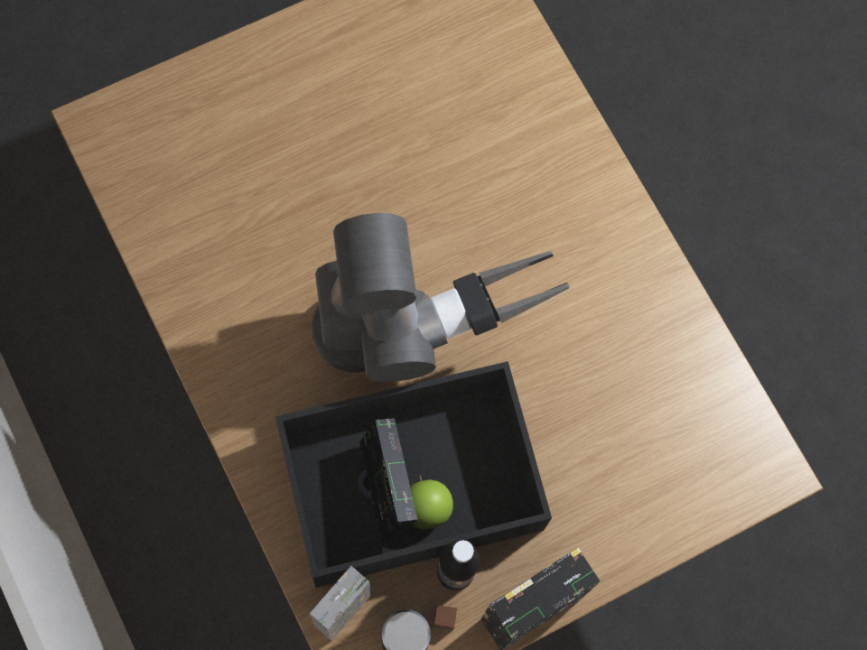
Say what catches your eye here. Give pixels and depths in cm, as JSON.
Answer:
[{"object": "box", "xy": [539, 598], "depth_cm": 219.8}]

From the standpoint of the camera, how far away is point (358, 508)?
2.430 metres

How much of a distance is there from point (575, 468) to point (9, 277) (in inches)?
56.79

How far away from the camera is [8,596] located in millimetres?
2042

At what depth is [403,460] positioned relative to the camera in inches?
92.47

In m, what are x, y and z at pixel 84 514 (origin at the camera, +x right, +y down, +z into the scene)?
(-0.726, 0.393, 3.110)

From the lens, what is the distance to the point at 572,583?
7.237 feet

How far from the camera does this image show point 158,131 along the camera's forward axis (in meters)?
2.616

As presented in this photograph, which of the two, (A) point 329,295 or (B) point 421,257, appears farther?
(B) point 421,257

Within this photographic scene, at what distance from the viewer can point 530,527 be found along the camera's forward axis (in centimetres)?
236.0

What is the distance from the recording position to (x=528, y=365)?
2514 millimetres

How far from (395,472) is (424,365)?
0.177 meters

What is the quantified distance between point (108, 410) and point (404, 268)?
1.226 metres

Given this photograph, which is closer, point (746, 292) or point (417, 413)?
point (417, 413)

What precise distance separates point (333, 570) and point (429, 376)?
1.282ft

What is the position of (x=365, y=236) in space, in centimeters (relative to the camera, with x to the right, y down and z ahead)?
(-9.9, -12.9, 216.2)

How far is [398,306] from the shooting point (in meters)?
2.221

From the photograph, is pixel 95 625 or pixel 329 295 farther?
pixel 95 625
